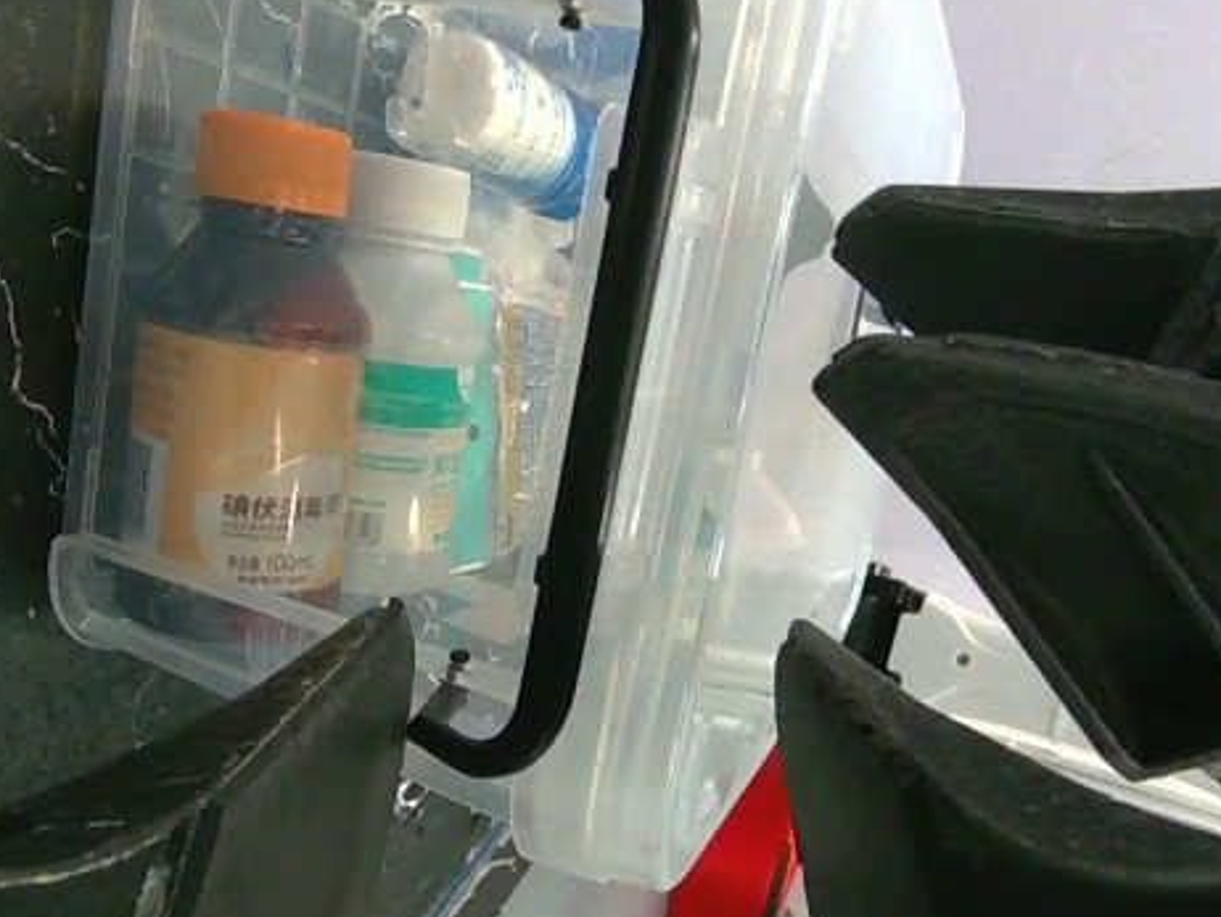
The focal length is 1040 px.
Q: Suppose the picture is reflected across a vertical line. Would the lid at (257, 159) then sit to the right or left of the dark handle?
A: right
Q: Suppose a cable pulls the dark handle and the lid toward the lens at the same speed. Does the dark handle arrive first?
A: yes
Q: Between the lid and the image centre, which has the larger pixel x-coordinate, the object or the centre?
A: the centre
